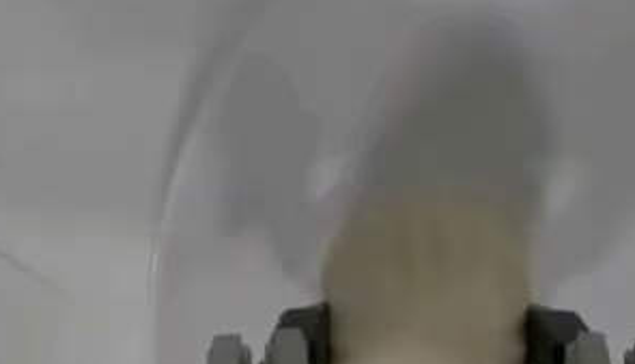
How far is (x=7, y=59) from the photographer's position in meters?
0.245

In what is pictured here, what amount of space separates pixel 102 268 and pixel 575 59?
17.4cm

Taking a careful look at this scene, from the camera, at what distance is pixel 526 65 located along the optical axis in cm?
22.7

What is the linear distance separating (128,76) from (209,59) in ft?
0.092

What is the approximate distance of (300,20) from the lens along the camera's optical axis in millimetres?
230

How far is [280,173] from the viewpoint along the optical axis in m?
0.237

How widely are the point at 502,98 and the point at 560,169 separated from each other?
0.101 feet

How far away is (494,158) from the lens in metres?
0.230

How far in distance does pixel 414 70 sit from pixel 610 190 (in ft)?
0.253

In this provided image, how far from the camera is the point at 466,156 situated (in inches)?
9.10

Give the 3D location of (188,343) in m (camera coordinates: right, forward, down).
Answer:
(-0.042, 0.244, 0.054)

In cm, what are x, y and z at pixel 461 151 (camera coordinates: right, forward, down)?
(4.8, 23.1, -1.0)

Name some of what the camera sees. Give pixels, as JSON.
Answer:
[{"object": "bun", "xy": [425, 272]}]

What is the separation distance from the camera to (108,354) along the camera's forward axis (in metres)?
0.250

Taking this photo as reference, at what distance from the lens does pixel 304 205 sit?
9.34 inches
